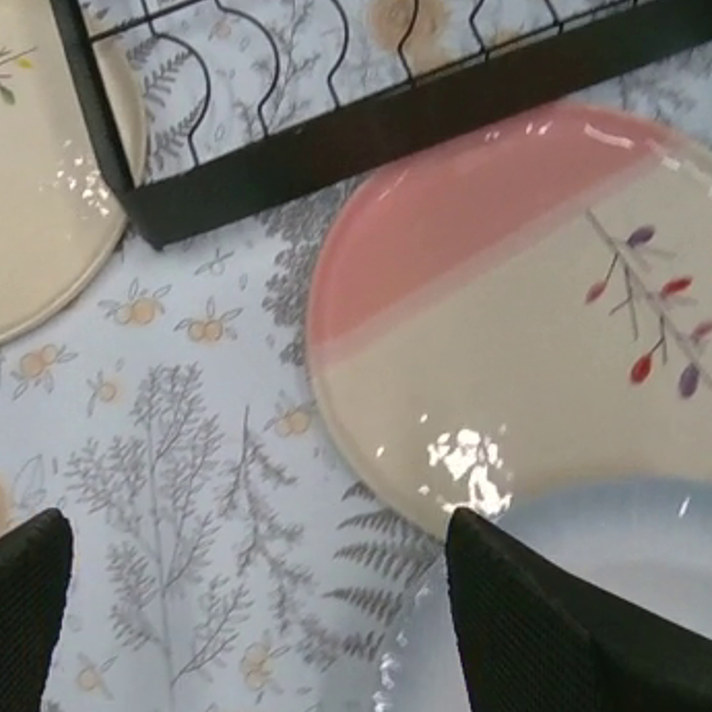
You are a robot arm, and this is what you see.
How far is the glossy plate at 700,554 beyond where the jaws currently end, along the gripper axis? Approx. 7.7cm
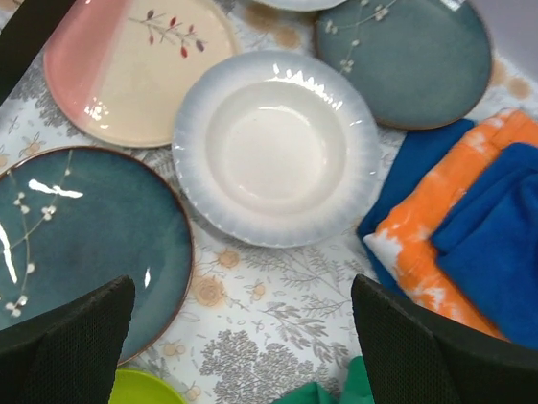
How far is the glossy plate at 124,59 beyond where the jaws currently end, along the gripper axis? Approx. 32.9cm
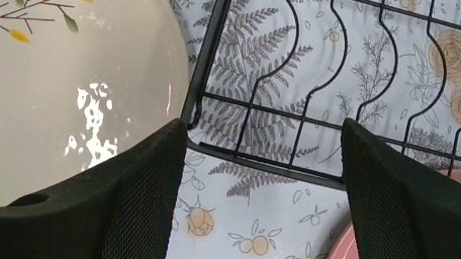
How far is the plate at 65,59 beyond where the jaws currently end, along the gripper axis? Approx. 9.5cm
